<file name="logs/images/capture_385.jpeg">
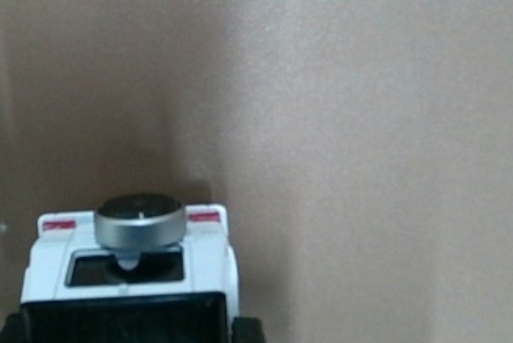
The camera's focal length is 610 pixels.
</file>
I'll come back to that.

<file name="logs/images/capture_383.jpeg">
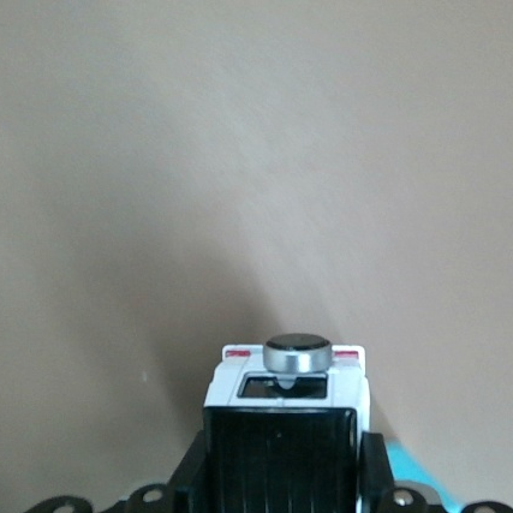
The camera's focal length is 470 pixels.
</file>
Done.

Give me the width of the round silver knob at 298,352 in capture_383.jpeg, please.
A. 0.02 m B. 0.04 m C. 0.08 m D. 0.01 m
A. 0.02 m
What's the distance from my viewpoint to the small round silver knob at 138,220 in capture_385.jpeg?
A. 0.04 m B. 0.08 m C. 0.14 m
C. 0.14 m
